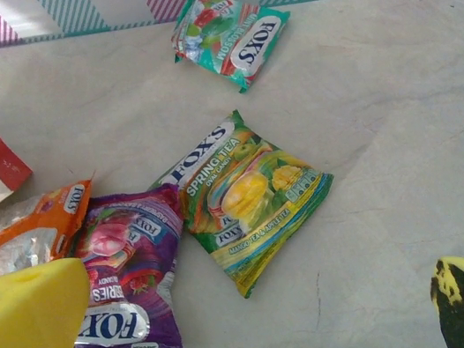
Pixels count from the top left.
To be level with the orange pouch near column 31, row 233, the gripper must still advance 7 inches.
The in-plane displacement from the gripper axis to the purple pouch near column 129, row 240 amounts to 4 inches to the left and 5 inches down.
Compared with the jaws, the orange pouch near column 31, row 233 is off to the left.
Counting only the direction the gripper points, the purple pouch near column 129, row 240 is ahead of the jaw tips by 6 inches.
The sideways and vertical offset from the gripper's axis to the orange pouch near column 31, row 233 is 8 inches to the left and 6 inches down.
